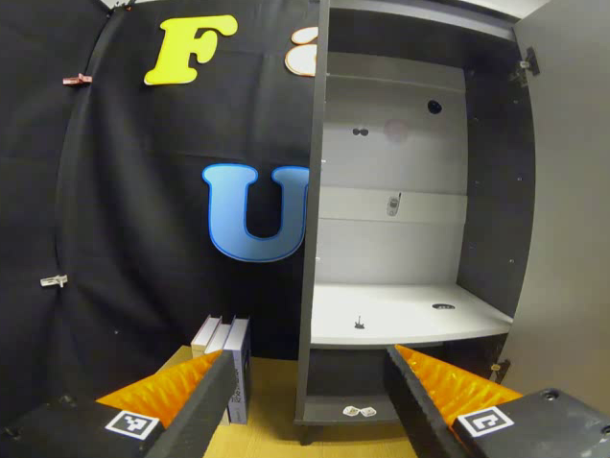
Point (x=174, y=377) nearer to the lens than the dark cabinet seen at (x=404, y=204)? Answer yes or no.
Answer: yes
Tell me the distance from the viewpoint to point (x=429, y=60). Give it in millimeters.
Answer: 588 millimeters
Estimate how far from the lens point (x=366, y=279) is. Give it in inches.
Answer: 27.1 inches
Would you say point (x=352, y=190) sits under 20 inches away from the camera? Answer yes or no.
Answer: no
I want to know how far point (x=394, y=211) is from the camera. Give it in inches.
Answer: 26.1 inches
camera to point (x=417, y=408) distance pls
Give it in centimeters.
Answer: 9.4 centimeters
